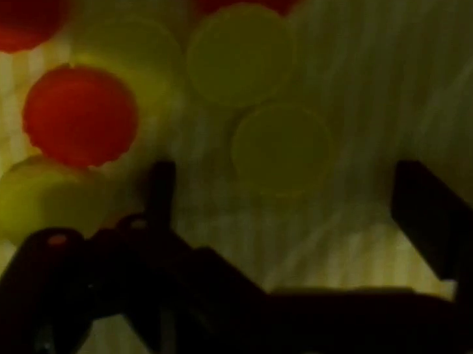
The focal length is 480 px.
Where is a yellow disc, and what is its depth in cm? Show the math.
Location: (240, 52)
Endpoints: (187, 55), (294, 55)
Apparent span = 294 - 187 = 107 px
Real span ≈ 3.0 cm
Depth = focal length * real span / apparent span = 480 * 3.0 / 107 = 13.5 cm
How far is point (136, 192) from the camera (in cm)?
14.6
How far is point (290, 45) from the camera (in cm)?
13.0
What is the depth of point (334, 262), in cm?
16.7
